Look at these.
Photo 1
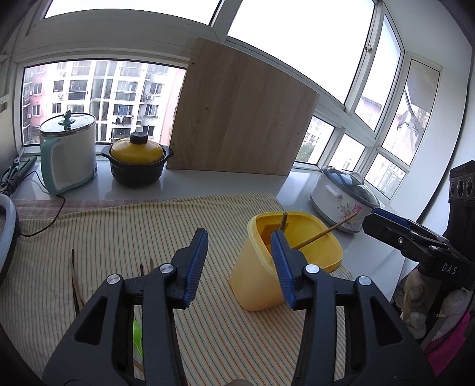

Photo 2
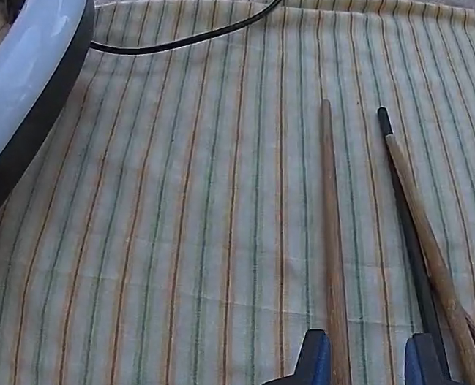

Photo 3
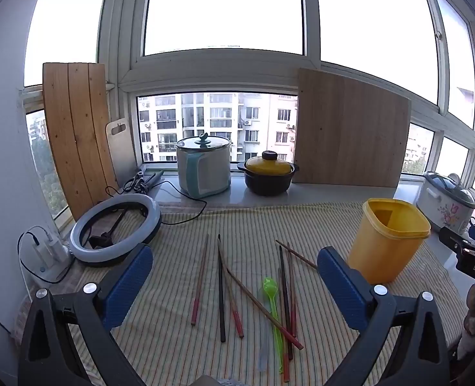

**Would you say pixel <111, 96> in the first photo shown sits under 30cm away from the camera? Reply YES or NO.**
NO

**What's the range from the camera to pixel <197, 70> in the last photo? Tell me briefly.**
Somewhere near 56.8cm.

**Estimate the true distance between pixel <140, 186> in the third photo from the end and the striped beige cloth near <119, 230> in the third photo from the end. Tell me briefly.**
Around 15.7cm, point to point.

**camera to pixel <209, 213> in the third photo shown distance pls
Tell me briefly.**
About 51.1cm from the camera.

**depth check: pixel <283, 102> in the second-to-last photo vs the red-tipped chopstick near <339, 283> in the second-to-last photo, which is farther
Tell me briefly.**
Farther: pixel <283, 102> in the second-to-last photo

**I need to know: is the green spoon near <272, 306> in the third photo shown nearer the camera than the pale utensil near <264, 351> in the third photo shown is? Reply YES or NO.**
NO

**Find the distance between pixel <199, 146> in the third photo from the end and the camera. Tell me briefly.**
55.7cm.

